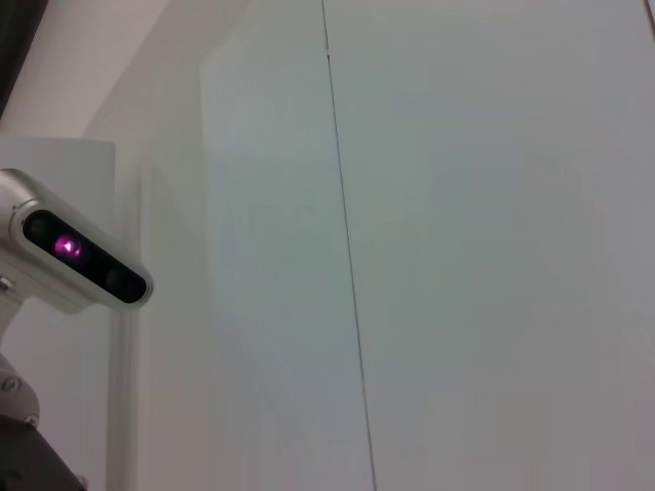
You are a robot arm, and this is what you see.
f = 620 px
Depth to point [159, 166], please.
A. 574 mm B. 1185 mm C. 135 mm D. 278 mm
B.
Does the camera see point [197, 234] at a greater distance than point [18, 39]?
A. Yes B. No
B.
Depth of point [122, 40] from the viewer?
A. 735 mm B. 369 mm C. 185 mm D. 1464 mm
D.
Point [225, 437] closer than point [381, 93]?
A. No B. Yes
A.
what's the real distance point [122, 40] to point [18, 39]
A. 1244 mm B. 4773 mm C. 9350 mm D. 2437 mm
A.
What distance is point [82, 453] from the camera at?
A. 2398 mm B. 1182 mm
B.
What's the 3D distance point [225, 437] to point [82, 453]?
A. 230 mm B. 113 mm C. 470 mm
C.
